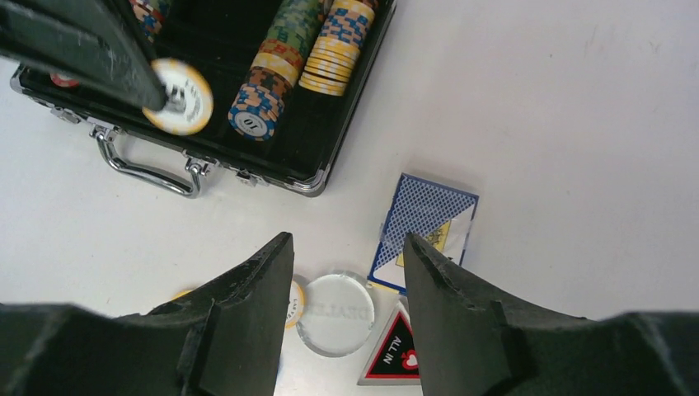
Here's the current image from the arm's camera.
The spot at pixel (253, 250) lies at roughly 30cm from the camera.
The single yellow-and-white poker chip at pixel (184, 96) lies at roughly 19cm from the camera.
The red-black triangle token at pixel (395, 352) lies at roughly 27cm from the camera.
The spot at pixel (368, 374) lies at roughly 27cm from the camera.
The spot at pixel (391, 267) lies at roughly 27cm from the camera.
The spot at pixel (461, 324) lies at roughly 7cm from the camera.
